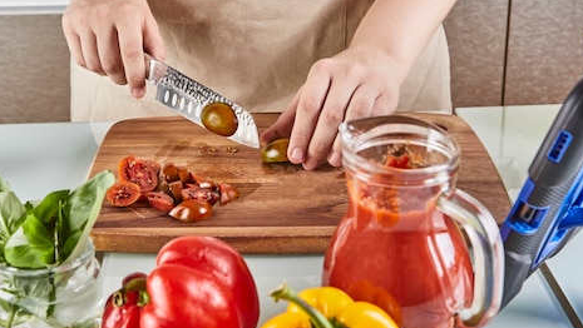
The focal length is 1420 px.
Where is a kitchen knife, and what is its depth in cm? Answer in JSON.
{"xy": [197, 99], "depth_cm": 140.0}
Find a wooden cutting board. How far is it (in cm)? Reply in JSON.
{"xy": [260, 184], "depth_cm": 133.6}
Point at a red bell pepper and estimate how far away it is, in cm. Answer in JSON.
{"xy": [182, 314], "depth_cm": 99.8}
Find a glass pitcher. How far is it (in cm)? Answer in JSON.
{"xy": [415, 235], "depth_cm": 99.9}
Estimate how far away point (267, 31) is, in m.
1.576
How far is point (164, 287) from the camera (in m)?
1.002
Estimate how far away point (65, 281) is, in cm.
103.5
